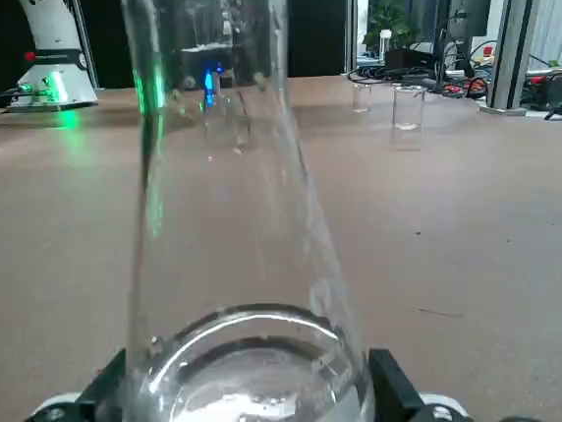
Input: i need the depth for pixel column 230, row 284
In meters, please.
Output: Approx. 0.217 meters
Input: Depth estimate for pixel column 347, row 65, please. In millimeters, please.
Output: Approx. 1795 millimeters
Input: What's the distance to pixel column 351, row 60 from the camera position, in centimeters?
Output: Approx. 178.2 centimeters
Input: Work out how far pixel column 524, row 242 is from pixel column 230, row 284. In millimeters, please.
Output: Approx. 192 millimeters
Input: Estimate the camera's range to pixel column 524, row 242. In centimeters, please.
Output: Approx. 24.8 centimeters
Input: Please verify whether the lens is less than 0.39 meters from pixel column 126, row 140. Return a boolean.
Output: False
